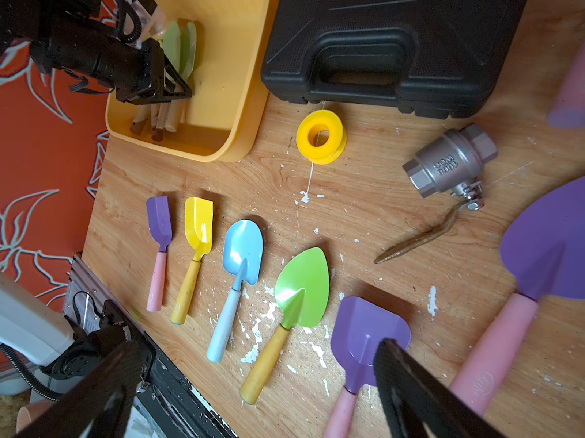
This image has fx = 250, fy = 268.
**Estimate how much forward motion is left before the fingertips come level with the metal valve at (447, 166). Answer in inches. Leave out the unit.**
6.0

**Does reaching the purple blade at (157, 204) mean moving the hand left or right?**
left

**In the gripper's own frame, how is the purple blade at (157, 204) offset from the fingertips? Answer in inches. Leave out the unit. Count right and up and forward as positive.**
[-7.8, -4.3, 14.5]

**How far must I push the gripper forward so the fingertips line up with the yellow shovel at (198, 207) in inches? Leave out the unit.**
12.3

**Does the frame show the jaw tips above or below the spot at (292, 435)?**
above

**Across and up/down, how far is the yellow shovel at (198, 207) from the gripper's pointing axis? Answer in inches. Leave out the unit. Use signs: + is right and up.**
[-4.1, -3.5]

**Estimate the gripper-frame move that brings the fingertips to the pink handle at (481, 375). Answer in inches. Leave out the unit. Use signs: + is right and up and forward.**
[7.3, -4.6, 2.6]

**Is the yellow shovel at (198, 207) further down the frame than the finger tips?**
no

